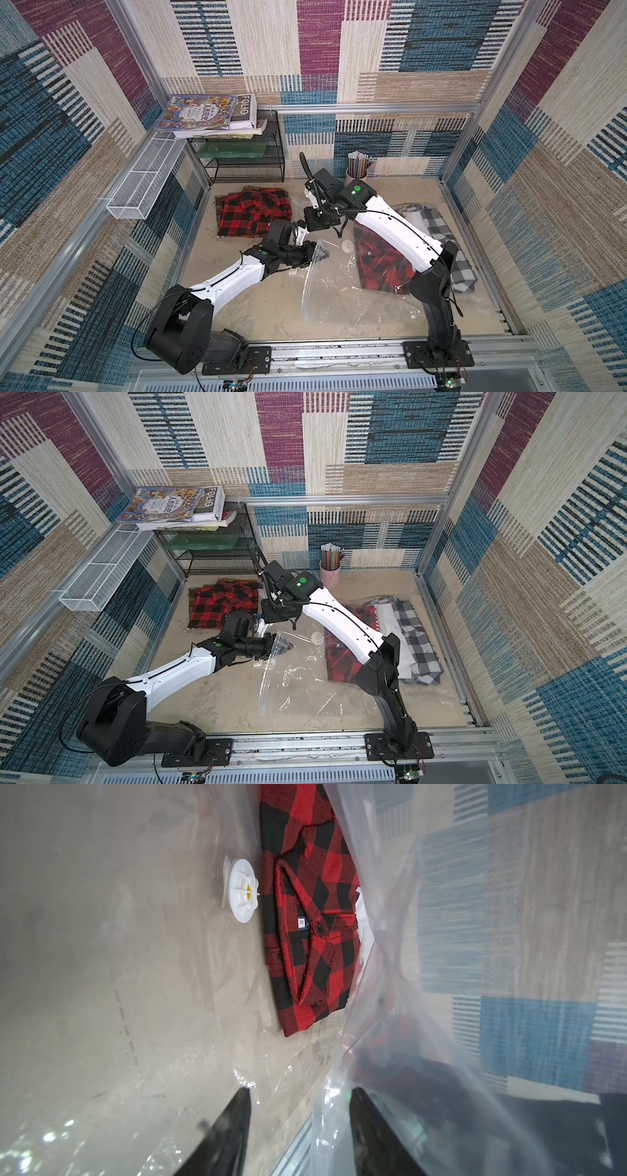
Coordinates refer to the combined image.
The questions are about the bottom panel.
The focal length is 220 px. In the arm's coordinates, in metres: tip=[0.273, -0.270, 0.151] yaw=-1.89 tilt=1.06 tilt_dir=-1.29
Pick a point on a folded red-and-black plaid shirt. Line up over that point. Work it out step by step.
Folded red-and-black plaid shirt: pixel (305, 920)
Going straight down, the gripper lands at: (164, 1049)
Gap right in the image ≈ 0.150 m
Gap up in the image ≈ 0.125 m
Image right, in the arm's axes = (cos(yaw), sin(yaw)) = (cos(-1.89), sin(-1.89)) = (-0.314, -0.949)
Image up, in the arm's axes = (-sin(yaw), cos(yaw)) = (0.949, -0.314)
Move = gap right × image right + gap up × image up = 0.150 × (-0.314, -0.949) + 0.125 × (0.949, -0.314) = (0.072, -0.182) m
Goal = tip + move = (0.273, -0.270) + (0.072, -0.182) = (0.345, -0.452) m
Length of the move = √(0.072² + (-0.182)²) = 0.196 m
Lined up before the move (within 0.02 m)? 0.196 ≥ 0.02, so no
